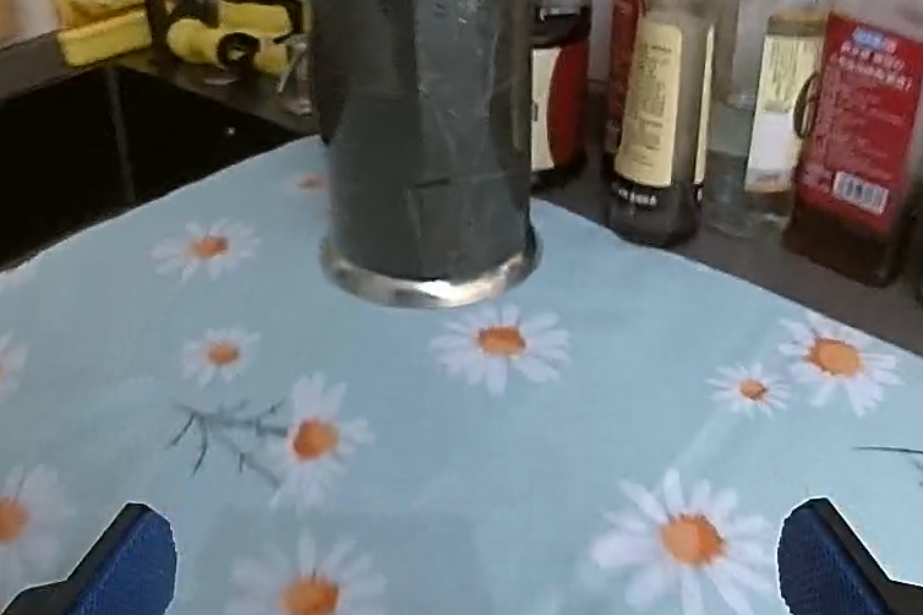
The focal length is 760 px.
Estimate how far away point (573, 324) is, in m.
0.355
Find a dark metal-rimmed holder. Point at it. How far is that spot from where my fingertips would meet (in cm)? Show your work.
Where the fingertips would meet: at (473, 507), depth ≈ 12.9 cm
Dark metal-rimmed holder: at (418, 56), depth ≈ 30.3 cm
Ahead = object depth − fingertip depth = 30.3 − 12.9 = 17.4 cm
Right of the fingertips ≈ -2.1 cm
Down from the fingertips ≈ -13.7 cm
Straight-line distance = √(ahead² + right² + down²) = √(17.4² + (-2.1)² + (-13.7)²) = 22.2 cm
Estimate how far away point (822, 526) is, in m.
0.098
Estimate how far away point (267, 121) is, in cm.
58.0
